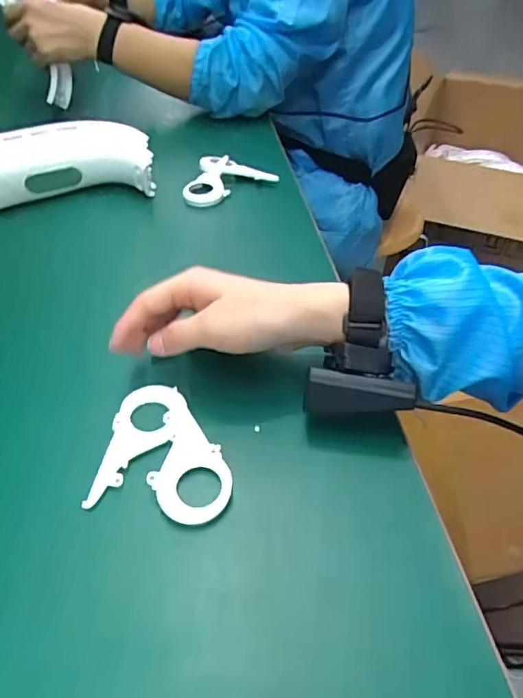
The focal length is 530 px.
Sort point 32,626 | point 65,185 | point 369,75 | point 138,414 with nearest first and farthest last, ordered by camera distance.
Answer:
1. point 138,414
2. point 32,626
3. point 65,185
4. point 369,75

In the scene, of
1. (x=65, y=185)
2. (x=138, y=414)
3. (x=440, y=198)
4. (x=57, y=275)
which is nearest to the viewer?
(x=138, y=414)

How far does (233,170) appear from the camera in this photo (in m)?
0.60

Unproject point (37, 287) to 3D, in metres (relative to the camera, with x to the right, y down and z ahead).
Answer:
(-0.288, -0.079, 0.674)

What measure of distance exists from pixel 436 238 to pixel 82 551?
1.13m

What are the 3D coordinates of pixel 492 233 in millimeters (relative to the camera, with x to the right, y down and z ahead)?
(582, -290, 1322)

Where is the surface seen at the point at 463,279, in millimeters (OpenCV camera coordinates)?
(125, -43, 325)

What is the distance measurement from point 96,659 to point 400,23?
3.437 feet

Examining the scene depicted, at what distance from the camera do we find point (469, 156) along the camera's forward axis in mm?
1952

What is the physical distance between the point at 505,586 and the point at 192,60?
725 millimetres

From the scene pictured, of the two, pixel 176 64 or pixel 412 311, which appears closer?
pixel 412 311

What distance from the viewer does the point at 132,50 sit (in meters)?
0.68

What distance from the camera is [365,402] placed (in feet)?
1.09

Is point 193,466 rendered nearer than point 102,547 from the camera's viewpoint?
Yes

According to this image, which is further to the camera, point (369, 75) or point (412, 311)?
point (369, 75)

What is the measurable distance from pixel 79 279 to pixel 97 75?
28.4 cm

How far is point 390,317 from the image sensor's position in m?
0.34

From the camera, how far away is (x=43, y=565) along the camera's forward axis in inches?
17.82

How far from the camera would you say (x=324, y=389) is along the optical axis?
0.33 m

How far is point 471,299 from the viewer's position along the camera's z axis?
32.0 cm

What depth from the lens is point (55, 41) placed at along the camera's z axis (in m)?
0.65

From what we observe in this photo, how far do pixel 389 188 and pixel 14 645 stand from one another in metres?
0.99

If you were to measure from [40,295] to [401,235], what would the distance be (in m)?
0.77
